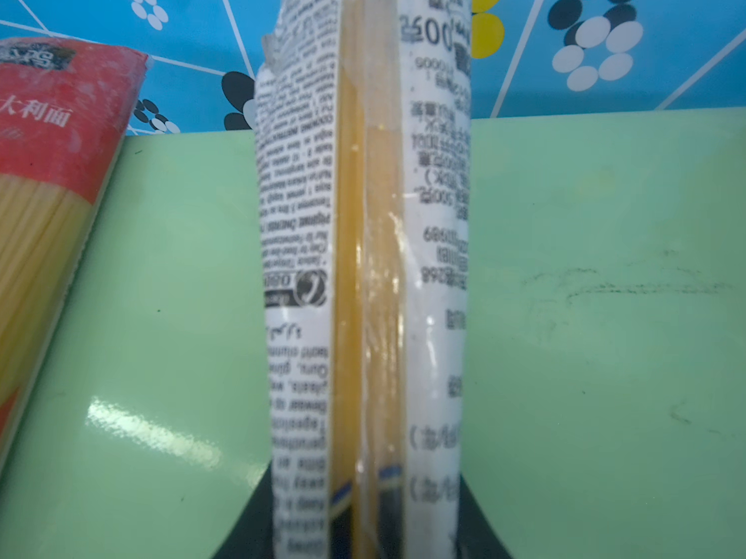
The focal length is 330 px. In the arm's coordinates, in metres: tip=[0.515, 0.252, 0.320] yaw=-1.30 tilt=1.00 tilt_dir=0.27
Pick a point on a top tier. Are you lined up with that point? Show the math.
Top tier: at (600, 326)
Going straight down, the gripper lands at: (348, 450)
Gap right in the image: about 0.099 m
Gap up in the image: about 0.040 m
Image right, in the arm's axes = (cos(yaw), sin(yaw)) = (cos(-1.30), sin(-1.30)) = (0.267, -0.964)
Image up, in the arm's axes = (-sin(yaw), cos(yaw)) = (0.964, 0.267)
Move = gap right * image right + gap up * image up = 0.099 * (0.267, -0.964) + 0.040 * (0.964, 0.267) = (0.065, -0.085) m
Target = tip + move = (0.515, 0.252) + (0.065, -0.085) = (0.580, 0.167) m
Distance to move = sqrt(0.065^2 + (-0.085)^2) = 0.107 m
Lined up (within 0.02 m)? 0.107 >= 0.02, so no
